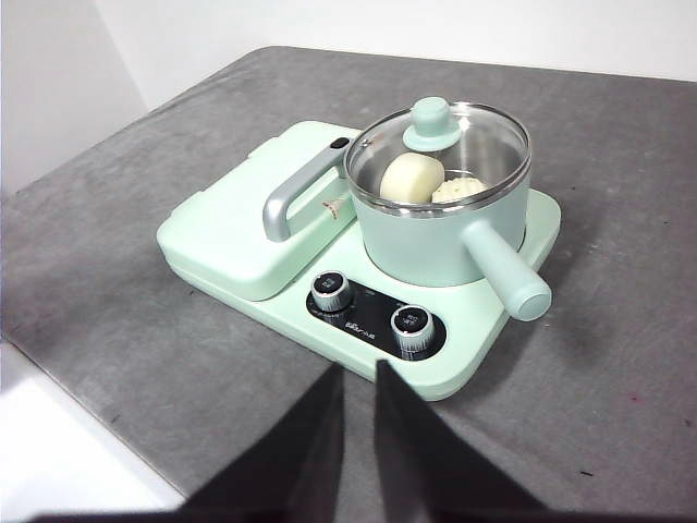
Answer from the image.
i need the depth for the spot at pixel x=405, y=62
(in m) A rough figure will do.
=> 0.91m
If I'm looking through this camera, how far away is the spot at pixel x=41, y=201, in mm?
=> 781mm
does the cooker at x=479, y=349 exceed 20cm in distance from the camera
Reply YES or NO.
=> YES
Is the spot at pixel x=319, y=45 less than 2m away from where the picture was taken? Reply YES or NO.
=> YES
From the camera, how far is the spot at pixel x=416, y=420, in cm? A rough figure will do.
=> 9cm
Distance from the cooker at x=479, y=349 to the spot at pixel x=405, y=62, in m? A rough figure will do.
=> 0.69m
